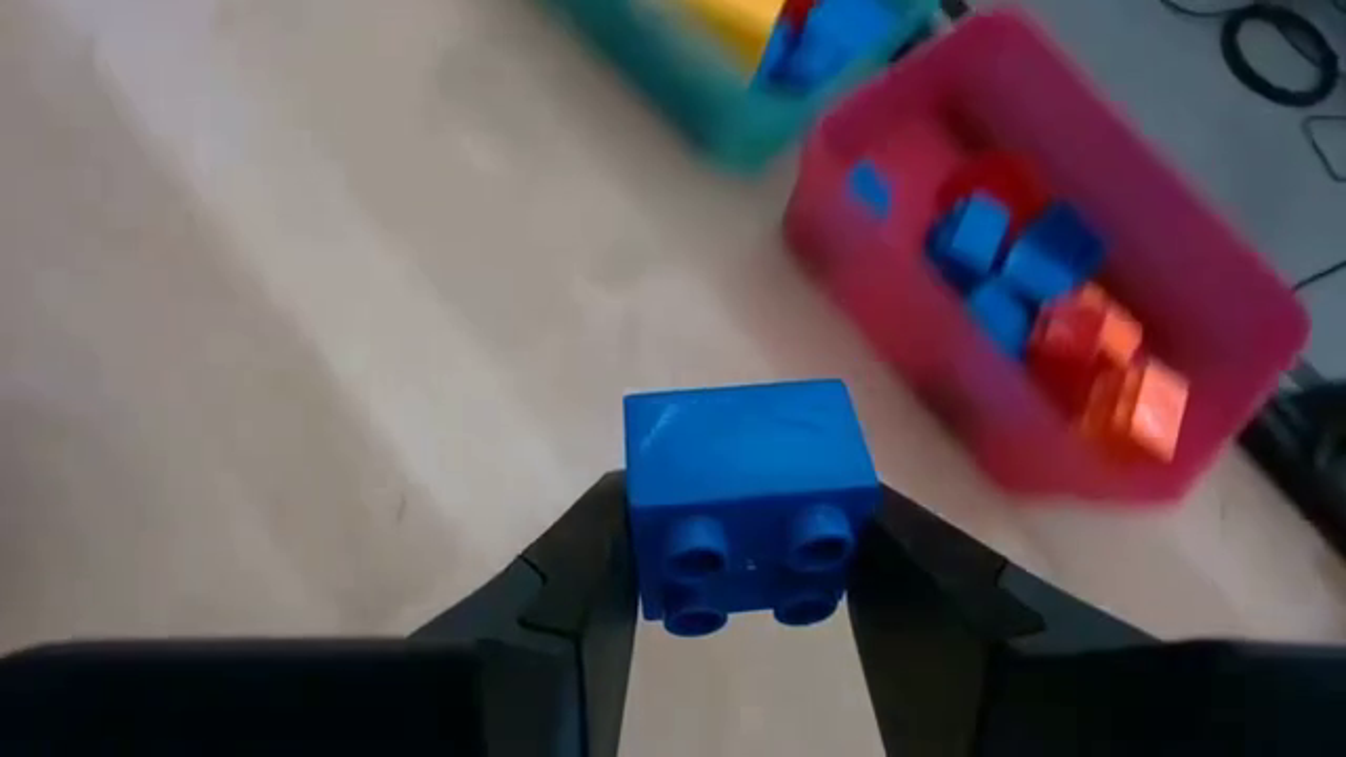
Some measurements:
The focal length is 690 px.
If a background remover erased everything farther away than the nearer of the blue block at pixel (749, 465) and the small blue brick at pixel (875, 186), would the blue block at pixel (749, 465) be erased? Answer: no
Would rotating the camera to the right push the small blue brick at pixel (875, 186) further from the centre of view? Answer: no
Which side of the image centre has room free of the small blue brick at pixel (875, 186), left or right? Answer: left
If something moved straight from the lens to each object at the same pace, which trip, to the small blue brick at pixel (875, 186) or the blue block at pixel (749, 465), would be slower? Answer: the small blue brick
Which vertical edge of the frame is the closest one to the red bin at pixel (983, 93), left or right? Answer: right
